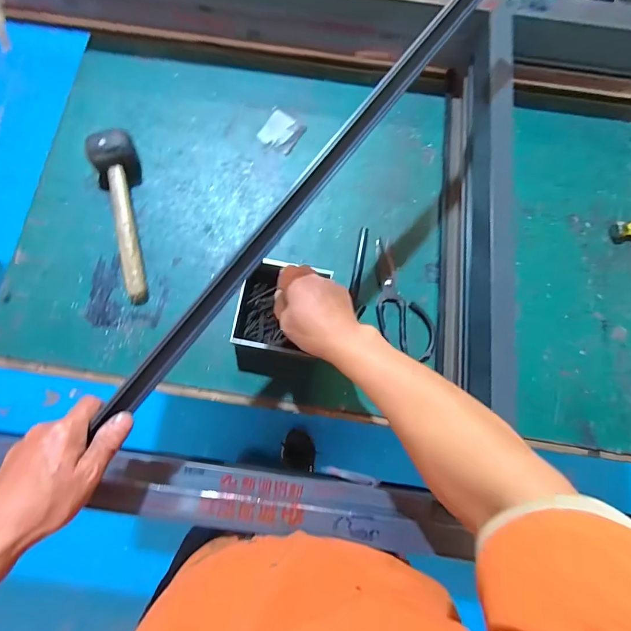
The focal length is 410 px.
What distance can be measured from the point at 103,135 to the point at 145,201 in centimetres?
10.7

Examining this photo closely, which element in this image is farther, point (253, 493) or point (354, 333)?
point (253, 493)

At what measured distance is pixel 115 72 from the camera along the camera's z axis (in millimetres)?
686

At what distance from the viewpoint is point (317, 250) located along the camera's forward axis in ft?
2.110

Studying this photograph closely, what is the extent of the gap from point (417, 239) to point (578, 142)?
337mm

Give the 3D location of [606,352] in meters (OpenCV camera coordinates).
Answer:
(0.429, 0.053, 0.640)

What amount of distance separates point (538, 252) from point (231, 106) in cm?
55.8

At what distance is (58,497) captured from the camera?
0.324 meters

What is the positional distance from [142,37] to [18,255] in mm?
435

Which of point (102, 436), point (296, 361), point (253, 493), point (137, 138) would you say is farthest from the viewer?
point (137, 138)

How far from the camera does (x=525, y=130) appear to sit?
0.715 m

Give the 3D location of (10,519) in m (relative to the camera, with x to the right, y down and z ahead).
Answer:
(-0.232, 0.155, 0.307)

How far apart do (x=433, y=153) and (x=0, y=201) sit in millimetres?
1472

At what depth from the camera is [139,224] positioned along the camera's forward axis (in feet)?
2.034

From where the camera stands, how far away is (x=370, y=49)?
67.7cm

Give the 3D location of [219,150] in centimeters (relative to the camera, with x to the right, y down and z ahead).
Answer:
(-16.0, -27.6, 67.1)

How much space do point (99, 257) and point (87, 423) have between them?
1.071ft

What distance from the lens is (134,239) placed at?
593 millimetres

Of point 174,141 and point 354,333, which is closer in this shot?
point 354,333

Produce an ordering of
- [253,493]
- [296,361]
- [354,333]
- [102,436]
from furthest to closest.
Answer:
1. [296,361]
2. [253,493]
3. [354,333]
4. [102,436]

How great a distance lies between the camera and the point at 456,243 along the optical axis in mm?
655

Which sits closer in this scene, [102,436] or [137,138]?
[102,436]

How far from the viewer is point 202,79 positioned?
27.98 inches
